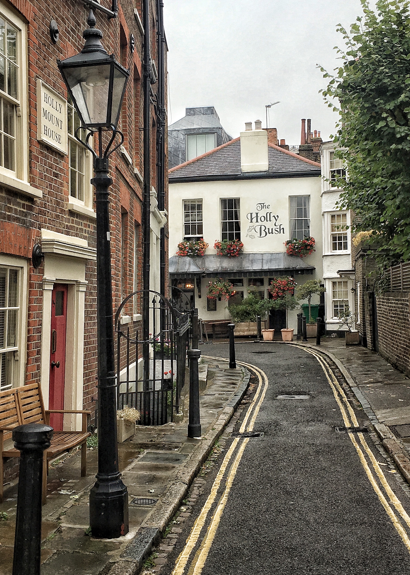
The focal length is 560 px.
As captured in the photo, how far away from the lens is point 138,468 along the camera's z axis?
21.4 feet

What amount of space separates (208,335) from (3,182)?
913 inches

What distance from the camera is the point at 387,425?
880cm

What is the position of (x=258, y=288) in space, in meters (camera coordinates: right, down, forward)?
(2.70, 0.04, 28.75)

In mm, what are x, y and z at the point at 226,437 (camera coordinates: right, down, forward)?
(326, 2268, 8520)

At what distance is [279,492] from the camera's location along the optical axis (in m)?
5.89

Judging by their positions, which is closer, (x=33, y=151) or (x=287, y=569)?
(x=287, y=569)

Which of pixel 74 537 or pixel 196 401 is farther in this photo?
pixel 196 401

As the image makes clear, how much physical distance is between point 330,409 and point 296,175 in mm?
20368

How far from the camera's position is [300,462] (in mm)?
7009

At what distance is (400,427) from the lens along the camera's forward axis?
8559mm

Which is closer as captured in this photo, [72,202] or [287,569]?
[287,569]

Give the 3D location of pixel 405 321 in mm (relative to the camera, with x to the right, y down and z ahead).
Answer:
(4776, 796, 13429)

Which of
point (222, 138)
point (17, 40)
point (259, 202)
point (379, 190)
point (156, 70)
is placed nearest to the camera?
point (17, 40)

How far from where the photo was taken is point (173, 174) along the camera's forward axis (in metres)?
29.9

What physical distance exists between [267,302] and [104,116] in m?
23.3

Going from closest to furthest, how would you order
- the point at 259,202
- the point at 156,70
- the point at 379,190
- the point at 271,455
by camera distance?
the point at 271,455
the point at 379,190
the point at 156,70
the point at 259,202

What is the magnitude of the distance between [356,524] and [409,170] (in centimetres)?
790

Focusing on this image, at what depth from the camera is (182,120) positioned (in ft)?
131

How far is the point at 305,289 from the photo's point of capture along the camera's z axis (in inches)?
1053

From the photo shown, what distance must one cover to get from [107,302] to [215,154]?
90.3 ft

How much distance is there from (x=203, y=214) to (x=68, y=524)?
25567 mm

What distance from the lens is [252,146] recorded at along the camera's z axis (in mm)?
29698
